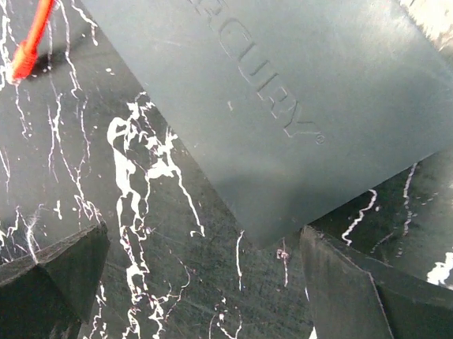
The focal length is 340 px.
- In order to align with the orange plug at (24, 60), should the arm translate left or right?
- left
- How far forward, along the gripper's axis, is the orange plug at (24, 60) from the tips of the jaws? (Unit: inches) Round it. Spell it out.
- five inches
